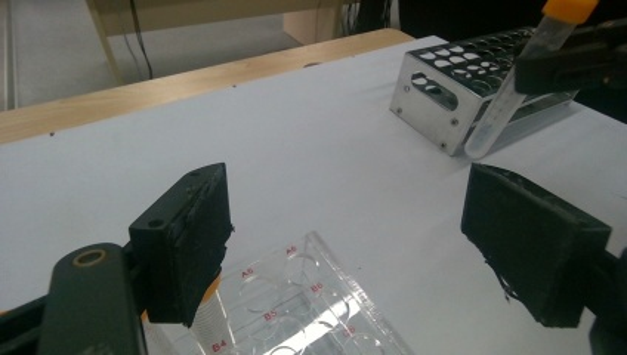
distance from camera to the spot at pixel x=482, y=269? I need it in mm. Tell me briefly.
Relative to the camera, the spot at pixel x=482, y=269 sits at a depth of 247 millimetres.
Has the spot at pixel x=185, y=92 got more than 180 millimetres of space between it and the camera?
Yes
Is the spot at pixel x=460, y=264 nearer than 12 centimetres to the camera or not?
No
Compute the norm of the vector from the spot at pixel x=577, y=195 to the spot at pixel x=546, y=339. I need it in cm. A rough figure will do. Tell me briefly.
Between the spot at pixel x=577, y=195 and the spot at pixel x=546, y=339, the distance is 17 centimetres.
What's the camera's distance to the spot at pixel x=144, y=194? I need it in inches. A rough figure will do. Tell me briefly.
Relative to the camera, the spot at pixel x=144, y=194 sits at a depth of 11 inches.
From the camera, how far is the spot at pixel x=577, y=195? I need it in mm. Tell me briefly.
The distance between the lens and the spot at pixel x=577, y=195 is 313 millimetres.
